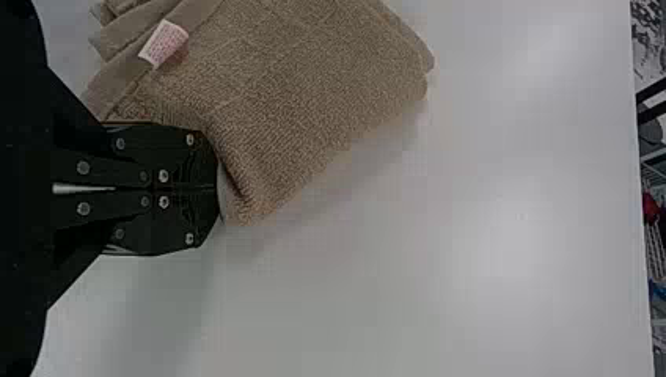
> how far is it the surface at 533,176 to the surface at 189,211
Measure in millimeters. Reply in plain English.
In the real scene, the surface at 533,176 and the surface at 189,211 are separated by 271 mm, point to point.
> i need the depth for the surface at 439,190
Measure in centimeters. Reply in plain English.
From where the picture was taken, the surface at 439,190 is about 25 cm away.
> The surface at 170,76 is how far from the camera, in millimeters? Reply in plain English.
The camera is separated from the surface at 170,76 by 205 mm.
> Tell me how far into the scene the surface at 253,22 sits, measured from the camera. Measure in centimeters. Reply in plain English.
Relative to the camera, the surface at 253,22 sits at a depth of 23 cm.
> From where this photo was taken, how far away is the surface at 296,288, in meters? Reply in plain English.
From the viewpoint of this photo, the surface at 296,288 is 0.20 m away.
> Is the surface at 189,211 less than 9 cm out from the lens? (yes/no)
no
